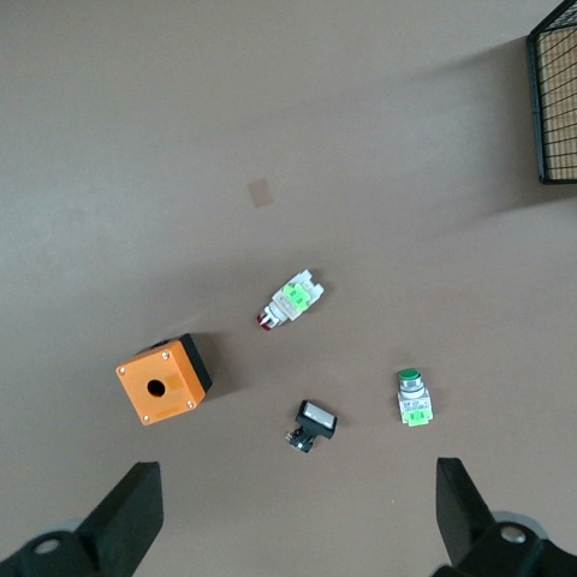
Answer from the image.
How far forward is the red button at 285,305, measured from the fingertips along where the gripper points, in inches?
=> 14.9
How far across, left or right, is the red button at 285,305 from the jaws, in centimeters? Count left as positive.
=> 4.4
